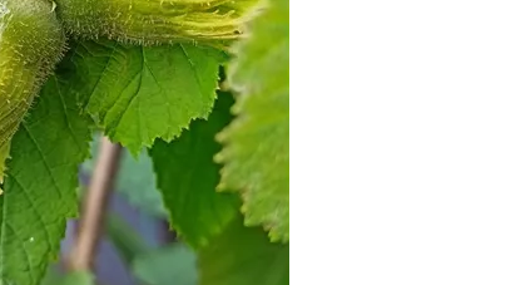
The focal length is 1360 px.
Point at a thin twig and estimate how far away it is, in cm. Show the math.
Location: (95, 207)
Opposite edges: (78, 271), (112, 143)
Size in the image = sqrt((112 - 78)**2 + (271 - 143)**2) = 132 px
Real size ~ 3.0 cm
Depth = focal length * real size / size in the image = 1360 * 3.0 / 132 = 30.9 cm
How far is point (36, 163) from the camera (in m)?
0.226
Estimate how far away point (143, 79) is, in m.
0.214
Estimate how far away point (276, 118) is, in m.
0.206
